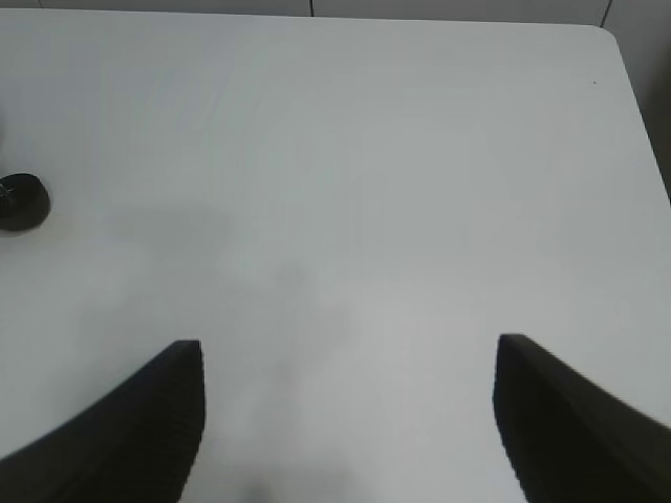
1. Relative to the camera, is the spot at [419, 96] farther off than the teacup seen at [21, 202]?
yes
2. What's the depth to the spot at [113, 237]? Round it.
42 cm
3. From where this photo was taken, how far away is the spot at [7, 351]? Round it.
36 cm
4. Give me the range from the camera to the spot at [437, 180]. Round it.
46 cm
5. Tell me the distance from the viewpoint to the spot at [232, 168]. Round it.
47 cm
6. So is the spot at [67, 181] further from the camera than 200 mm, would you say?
yes
